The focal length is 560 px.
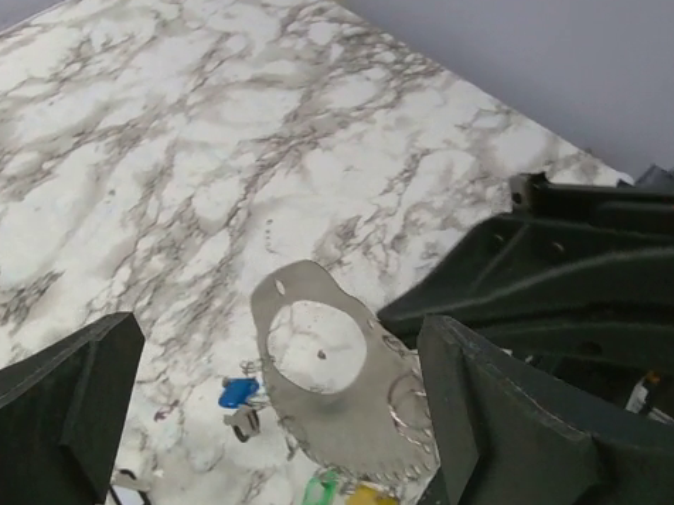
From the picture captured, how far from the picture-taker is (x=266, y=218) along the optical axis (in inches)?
23.03

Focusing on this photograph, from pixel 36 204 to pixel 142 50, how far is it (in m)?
0.263

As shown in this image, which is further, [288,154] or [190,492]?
[288,154]

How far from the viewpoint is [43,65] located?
0.647m

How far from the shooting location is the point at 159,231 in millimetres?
552

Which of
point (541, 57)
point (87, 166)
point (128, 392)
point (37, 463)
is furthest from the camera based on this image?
point (541, 57)

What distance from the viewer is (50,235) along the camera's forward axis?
1.728 feet

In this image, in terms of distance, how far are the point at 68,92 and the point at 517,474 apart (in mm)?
681

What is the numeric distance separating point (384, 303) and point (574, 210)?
31.8 cm

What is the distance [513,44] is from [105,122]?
0.520 metres

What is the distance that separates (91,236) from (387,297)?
0.984 ft

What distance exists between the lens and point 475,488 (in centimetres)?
10.8

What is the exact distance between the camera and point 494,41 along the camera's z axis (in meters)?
0.745

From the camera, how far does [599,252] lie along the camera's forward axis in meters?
0.226

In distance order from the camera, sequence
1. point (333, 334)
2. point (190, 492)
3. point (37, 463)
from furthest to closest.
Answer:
point (333, 334) > point (190, 492) > point (37, 463)

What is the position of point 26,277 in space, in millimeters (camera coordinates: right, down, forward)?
(-290, 24, 498)

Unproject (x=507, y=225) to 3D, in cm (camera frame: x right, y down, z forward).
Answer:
(7.7, -1.2, 25.8)

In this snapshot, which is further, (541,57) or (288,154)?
(541,57)

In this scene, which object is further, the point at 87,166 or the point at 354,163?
the point at 354,163

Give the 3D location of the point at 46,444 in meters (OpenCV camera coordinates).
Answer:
(-0.051, 0.034, 0.093)

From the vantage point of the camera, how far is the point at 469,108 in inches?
29.17

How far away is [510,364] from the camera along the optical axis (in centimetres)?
10.6

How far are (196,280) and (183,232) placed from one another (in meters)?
0.058
